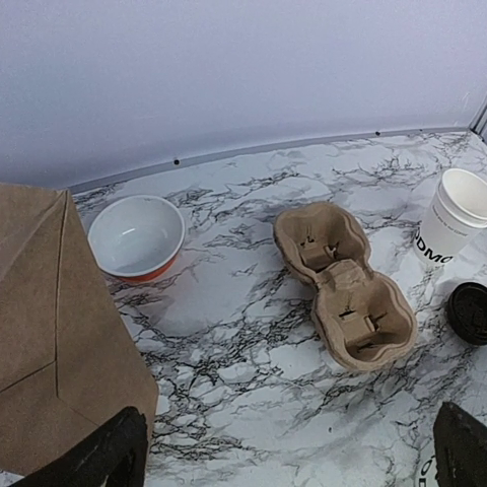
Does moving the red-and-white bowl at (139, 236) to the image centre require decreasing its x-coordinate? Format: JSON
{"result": "no"}

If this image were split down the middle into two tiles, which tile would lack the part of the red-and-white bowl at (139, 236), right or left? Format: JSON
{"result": "right"}

